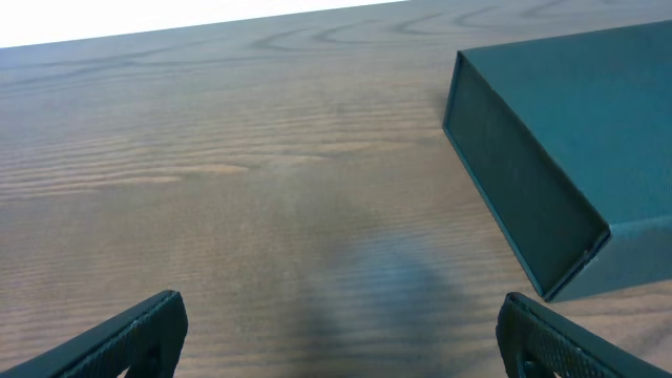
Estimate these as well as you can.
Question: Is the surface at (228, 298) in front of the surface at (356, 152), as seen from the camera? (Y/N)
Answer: Y

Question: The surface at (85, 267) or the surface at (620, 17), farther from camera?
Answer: the surface at (620, 17)

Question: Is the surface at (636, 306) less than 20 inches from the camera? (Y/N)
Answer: Y

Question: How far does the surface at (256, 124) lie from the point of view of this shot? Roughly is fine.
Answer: 14 inches

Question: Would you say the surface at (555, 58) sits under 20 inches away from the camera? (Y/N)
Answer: Y

